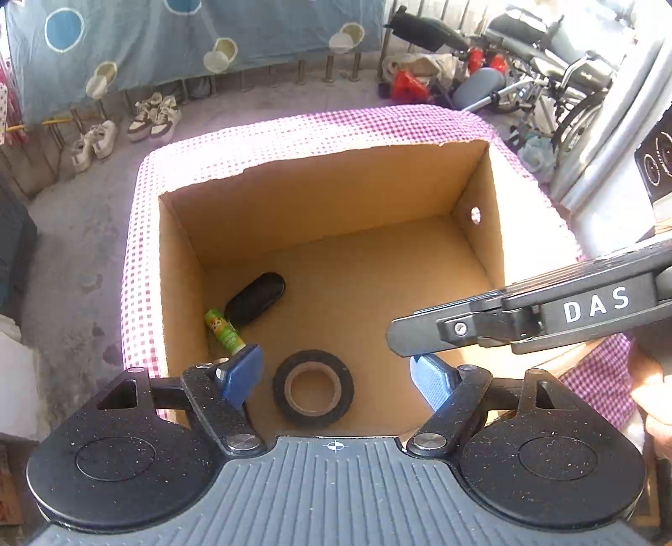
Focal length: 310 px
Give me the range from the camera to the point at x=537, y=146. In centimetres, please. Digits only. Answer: 104.7
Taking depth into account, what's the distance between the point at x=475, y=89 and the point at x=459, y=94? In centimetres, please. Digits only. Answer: 6.3
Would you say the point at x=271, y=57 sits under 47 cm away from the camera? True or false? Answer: false
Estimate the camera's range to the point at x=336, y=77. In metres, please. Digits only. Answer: 1.401
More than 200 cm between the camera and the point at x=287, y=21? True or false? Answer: false
